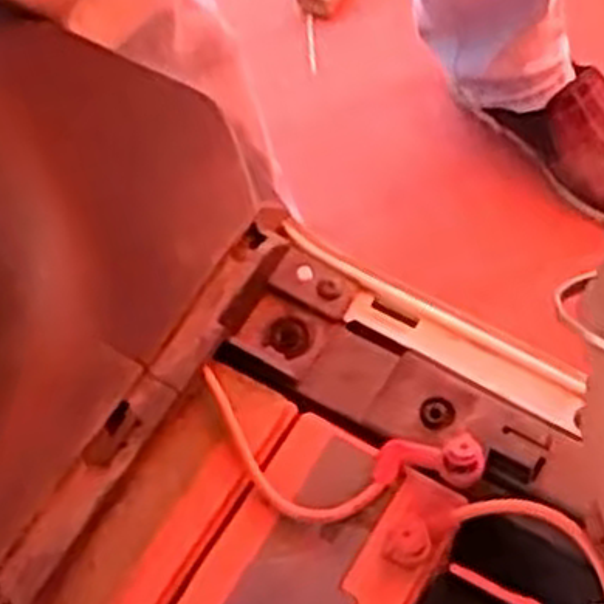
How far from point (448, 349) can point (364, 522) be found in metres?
0.084

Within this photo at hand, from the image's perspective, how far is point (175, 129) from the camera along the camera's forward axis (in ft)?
1.599

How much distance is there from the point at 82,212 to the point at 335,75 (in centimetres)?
59.8

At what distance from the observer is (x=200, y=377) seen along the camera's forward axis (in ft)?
1.480

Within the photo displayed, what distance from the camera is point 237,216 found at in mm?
467

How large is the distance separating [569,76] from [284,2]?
0.947 ft

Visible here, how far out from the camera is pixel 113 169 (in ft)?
1.550

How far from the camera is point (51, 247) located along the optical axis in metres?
0.446

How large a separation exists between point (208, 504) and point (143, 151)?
147mm

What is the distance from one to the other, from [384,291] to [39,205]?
14.1 centimetres

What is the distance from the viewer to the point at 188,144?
1.588 feet

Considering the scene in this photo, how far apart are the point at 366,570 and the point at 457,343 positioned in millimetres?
105

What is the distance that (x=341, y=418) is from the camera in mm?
451

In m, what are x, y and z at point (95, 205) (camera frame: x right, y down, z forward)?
(-0.080, -0.036, 0.462)

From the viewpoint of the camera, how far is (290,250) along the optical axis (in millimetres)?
487

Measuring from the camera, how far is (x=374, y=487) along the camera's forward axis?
17.01 inches

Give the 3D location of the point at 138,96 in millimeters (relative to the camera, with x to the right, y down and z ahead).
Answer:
(-66, -83, 495)

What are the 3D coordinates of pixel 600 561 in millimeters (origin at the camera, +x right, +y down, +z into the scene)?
(105, 91, 390)
